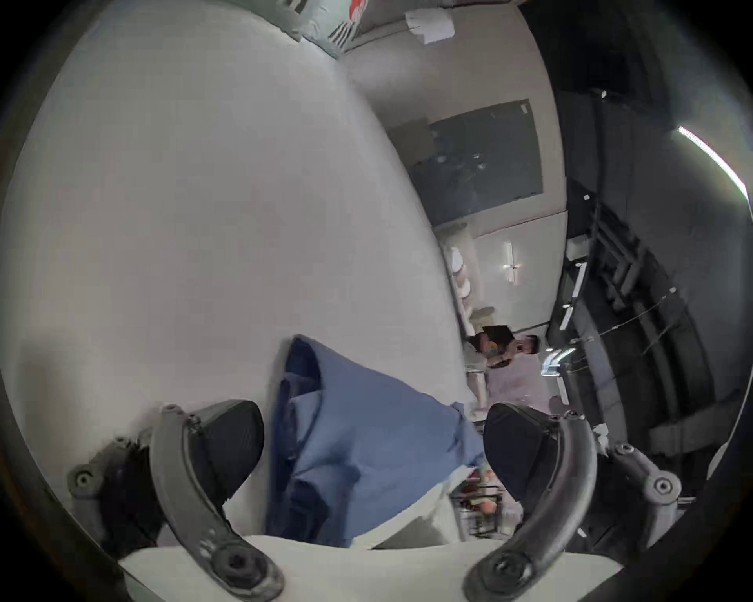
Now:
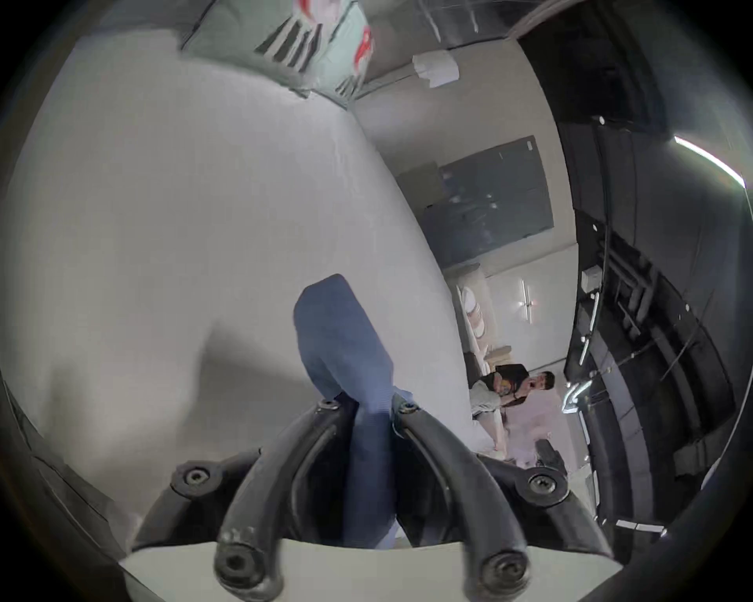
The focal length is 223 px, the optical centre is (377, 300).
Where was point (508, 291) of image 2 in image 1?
[494, 252]
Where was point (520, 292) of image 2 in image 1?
[506, 255]
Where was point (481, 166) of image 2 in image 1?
[473, 126]
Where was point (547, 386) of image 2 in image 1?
[533, 350]
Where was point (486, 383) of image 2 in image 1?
[473, 344]
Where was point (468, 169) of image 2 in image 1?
[459, 127]
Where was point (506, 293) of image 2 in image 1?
[492, 254]
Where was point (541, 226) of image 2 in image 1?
[530, 190]
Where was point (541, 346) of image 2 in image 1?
[524, 308]
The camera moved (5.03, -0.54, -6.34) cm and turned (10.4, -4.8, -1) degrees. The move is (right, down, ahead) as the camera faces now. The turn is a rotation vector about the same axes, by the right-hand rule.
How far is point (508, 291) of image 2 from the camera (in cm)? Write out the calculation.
Match in image 1: (494, 252)
Lens distortion: too large to triangulate
Depth by eye ~ 342.8 cm
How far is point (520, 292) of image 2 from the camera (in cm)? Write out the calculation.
Match in image 1: (506, 255)
Lens distortion: too large to triangulate
Depth by eye ~ 341.7 cm
